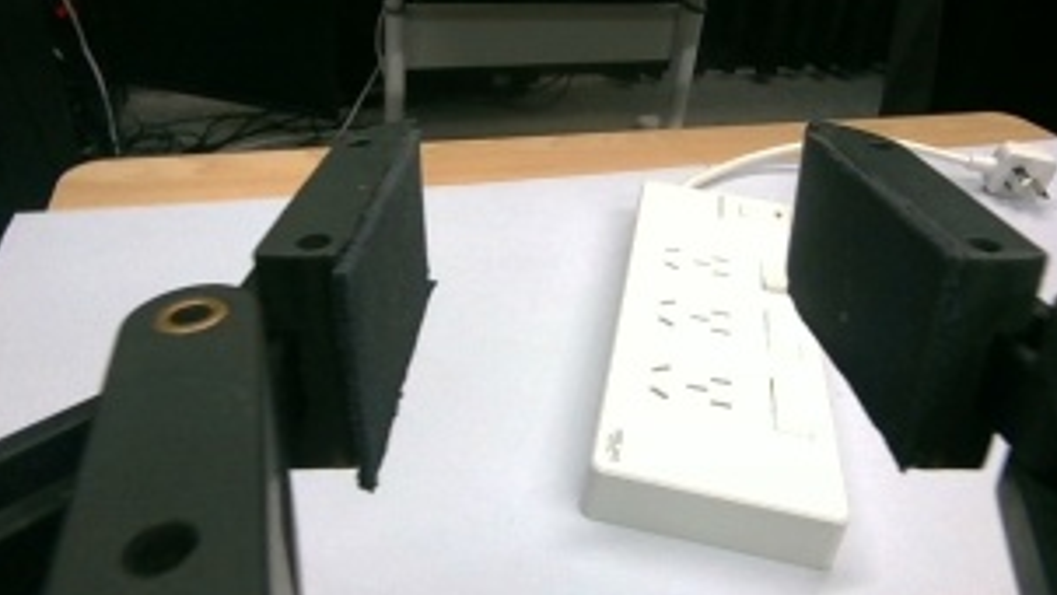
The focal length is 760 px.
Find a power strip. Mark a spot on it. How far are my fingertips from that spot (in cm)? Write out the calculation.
Where the fingertips would meet: at (624, 227), depth ≈ 11.2 cm
Power strip: at (712, 470), depth ≈ 25.7 cm
Ahead = object depth - fingertip depth = 25.7 - 11.2 = 14.5 cm
Right of the fingertips ≈ 4.3 cm
Down from the fingertips ≈ 8.5 cm
Straight-line distance = √(ahead² + right² + down²) = √(14.5² + 4.3² + 8.5²) = 17.3 cm
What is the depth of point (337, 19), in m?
1.919
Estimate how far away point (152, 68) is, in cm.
190.8
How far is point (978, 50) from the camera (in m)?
1.320
